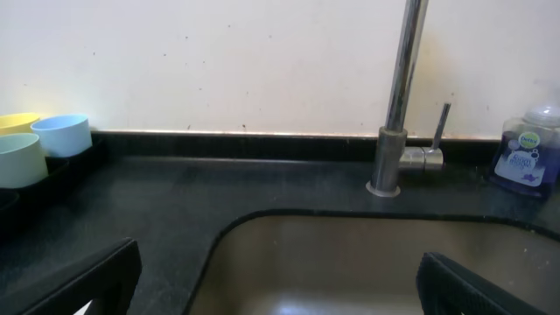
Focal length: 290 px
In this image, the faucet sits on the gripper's right.
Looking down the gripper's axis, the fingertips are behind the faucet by 0.31 m.
